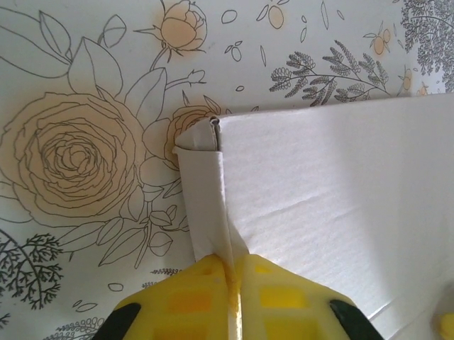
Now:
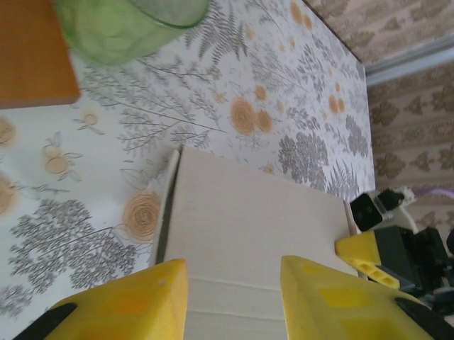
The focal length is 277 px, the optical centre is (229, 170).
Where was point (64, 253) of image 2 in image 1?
out of view
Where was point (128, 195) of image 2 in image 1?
[2, 94]
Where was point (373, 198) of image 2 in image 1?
out of view
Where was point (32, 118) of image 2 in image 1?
out of view
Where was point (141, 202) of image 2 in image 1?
[58, 117]
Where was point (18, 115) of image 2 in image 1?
out of view
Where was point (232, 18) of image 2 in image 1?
out of view
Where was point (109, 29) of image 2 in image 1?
out of view
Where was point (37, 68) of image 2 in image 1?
out of view
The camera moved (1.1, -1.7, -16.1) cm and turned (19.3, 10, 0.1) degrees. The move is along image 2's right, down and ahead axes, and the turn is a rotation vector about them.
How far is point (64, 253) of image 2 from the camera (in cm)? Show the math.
Match in image 1: out of view, so can't triangulate
Depth: about 18.6 cm
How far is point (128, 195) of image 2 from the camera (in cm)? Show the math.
Match in image 1: (2, 94)
Lens distortion: small
Without the rotation = (2, 94) rotated by (-19.3, -10, -0.1) degrees = (-82, 185)
Shift in x = -82 - 128 = -210 px
Pixels from centre = -82 - 229 = -311 px
Depth = (focal length * move right - pixels from centre * move ahead) / shift = (277 * 1.1 - (-311) * (-16.1)) / (-210) = (304.7 - 5007.1) / (-210) = -4702.4 / (-210) = 22.4 cm
